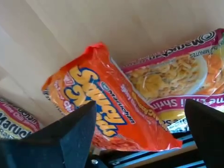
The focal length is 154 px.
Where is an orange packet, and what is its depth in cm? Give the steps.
Position in the image: (101, 112)
Edges: (68, 63), (137, 150)
Span in the image = sqrt((137 - 68)^2 + (150 - 63)^2) = 111 px
True span ≈ 11.8 cm
Distance = focal length * true span / span in the image = 154 * 11.8 / 111 = 16.4 cm
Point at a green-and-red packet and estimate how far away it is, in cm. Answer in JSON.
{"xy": [185, 80], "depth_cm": 14.5}
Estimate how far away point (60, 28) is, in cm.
17.0
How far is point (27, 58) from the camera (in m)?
0.191
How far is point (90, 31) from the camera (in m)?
0.169
